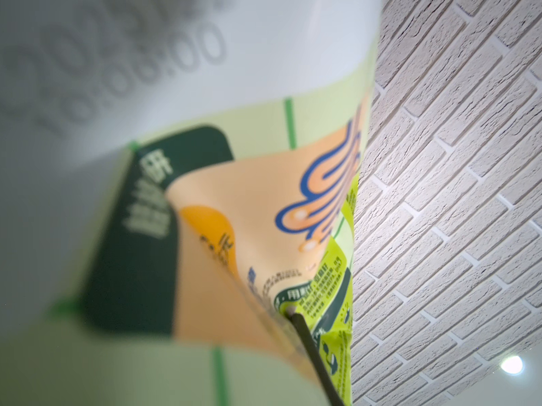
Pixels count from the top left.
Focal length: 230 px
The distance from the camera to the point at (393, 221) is 52.7 centimetres.
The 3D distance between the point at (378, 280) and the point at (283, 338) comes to 58.0 centimetres.
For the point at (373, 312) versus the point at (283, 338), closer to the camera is the point at (283, 338).
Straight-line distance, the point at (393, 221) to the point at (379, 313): 24.6 centimetres.
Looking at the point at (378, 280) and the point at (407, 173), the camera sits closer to the point at (407, 173).
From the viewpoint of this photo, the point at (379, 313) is 60.2 centimetres away.
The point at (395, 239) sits 53.8 centimetres from the camera.
